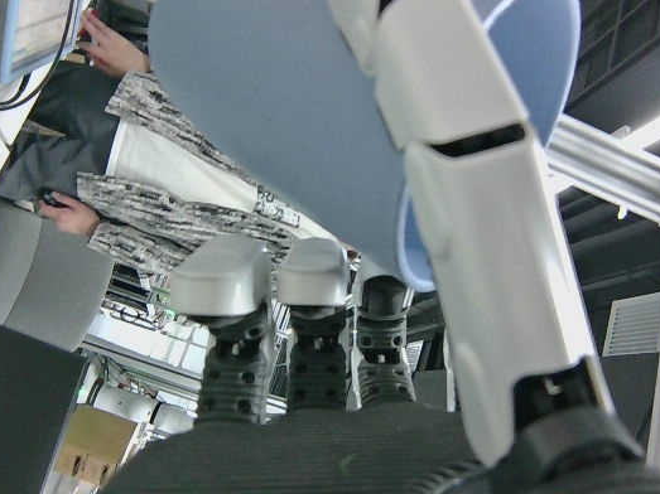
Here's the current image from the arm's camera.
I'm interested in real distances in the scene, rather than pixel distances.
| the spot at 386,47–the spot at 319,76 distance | 5 cm. |
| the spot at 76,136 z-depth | 133 cm. |
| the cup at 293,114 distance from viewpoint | 14 cm. |
